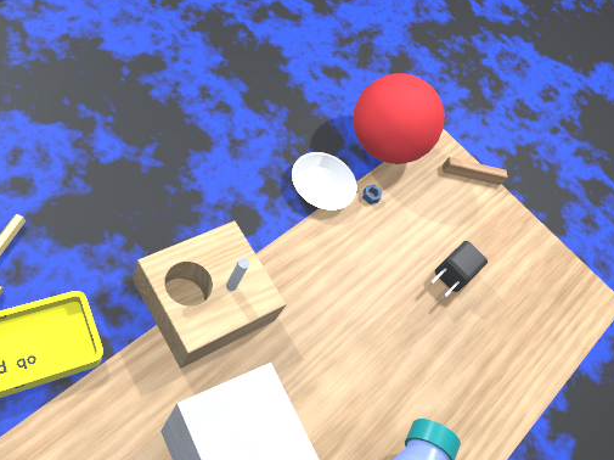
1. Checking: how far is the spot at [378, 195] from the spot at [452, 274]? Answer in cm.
8.1
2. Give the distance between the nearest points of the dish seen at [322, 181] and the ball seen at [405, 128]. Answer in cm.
2.0
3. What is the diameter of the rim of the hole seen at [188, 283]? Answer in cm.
3.0
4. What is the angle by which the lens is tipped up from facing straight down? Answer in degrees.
35
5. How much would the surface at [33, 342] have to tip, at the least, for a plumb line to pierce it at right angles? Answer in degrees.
0
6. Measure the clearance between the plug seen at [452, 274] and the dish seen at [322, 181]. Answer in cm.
7.9
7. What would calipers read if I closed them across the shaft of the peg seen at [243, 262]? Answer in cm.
0.7
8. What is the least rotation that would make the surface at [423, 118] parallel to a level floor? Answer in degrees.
37
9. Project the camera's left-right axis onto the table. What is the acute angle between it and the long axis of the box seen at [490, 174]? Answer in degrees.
2
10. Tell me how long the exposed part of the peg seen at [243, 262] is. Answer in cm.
3.2
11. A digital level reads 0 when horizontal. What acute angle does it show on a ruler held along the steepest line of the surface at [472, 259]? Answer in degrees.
0
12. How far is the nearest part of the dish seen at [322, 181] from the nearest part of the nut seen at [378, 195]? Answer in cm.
0.9
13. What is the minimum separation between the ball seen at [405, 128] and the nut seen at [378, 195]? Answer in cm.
2.0
